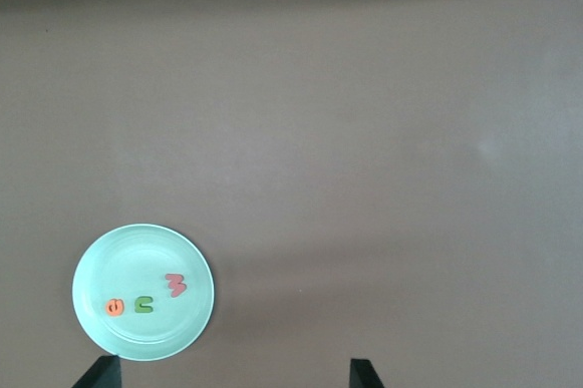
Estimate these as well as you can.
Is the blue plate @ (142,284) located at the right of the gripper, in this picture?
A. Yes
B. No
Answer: B. No
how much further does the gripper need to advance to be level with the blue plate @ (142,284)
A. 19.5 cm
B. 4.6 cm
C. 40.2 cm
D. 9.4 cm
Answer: C. 40.2 cm
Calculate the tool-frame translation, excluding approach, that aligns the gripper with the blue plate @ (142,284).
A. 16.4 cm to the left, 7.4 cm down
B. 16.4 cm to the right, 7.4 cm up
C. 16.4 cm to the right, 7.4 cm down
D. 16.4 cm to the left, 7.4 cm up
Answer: A. 16.4 cm to the left, 7.4 cm down
